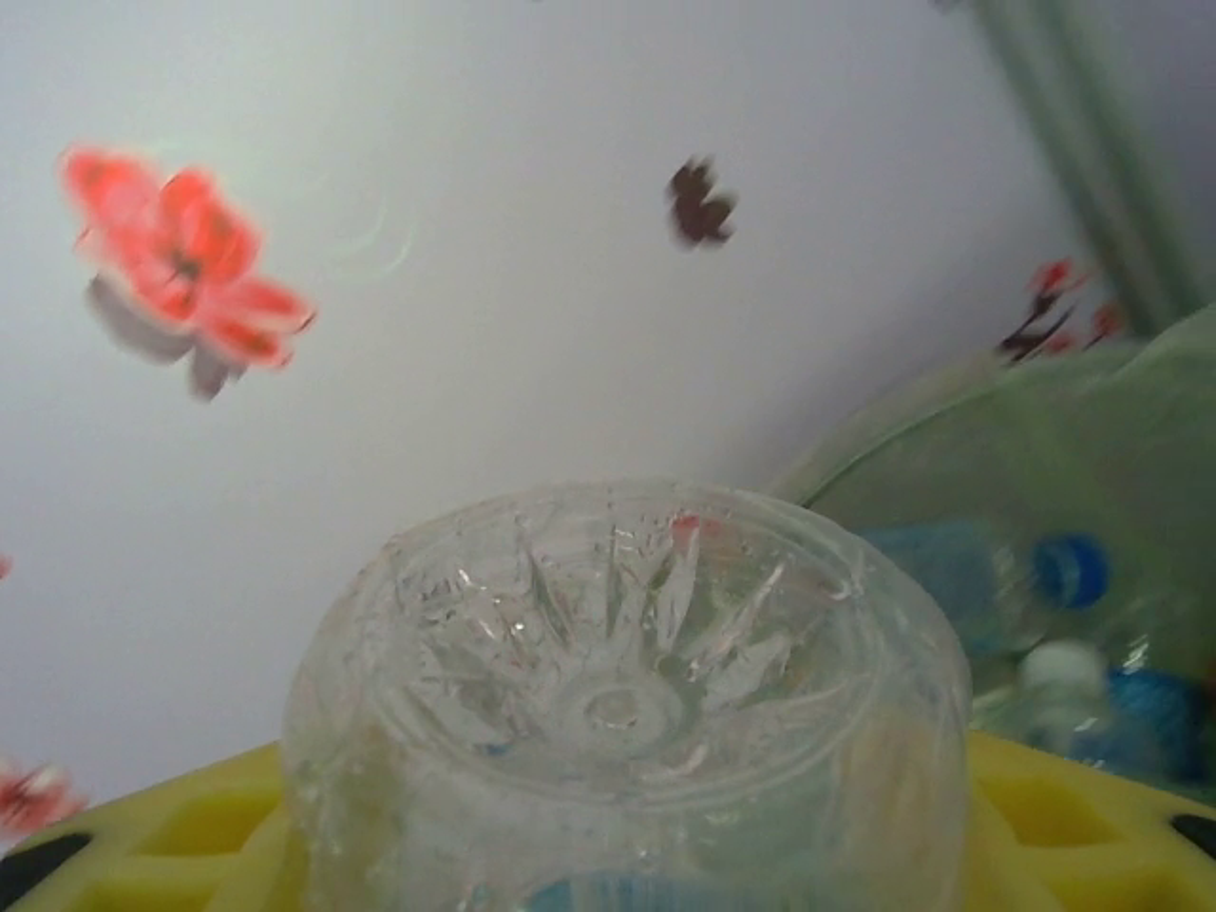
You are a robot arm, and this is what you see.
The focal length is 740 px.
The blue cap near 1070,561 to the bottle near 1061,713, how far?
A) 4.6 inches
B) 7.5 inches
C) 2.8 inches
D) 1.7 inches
C
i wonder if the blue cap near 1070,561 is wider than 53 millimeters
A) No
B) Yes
A
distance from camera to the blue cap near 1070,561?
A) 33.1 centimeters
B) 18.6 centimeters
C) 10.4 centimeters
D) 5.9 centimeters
A
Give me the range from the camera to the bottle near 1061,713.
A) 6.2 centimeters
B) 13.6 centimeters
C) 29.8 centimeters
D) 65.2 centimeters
C
